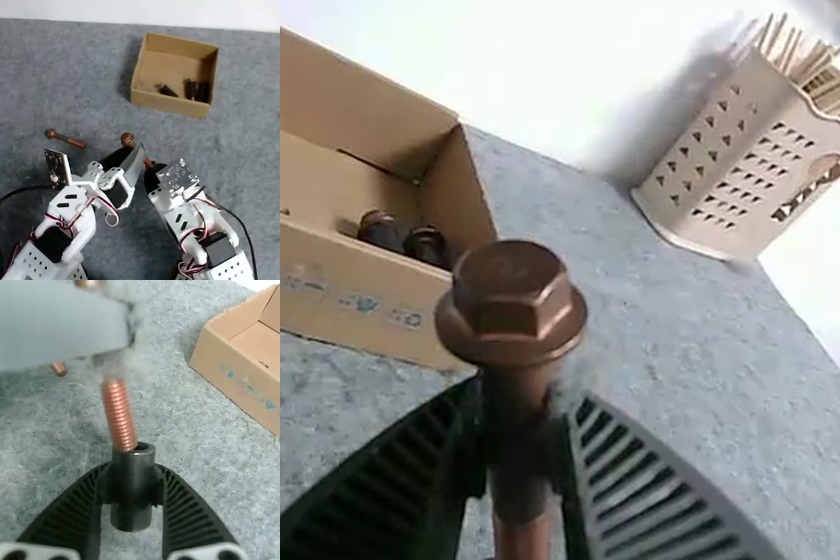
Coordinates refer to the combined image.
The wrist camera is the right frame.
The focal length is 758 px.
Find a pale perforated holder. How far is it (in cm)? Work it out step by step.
Location: (758, 152)
Edge pixels: (673, 242), (809, 100)
Apparent span = sqrt((809 - 673)^2 + (242 - 100)^2) = 197 px
Real span: about 15.6 cm
Distance = focal length * real span / apparent span = 758 * 15.6 / 197 = 60.0 cm
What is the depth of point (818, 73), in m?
0.65
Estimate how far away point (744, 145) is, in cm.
61.7
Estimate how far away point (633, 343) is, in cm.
48.0
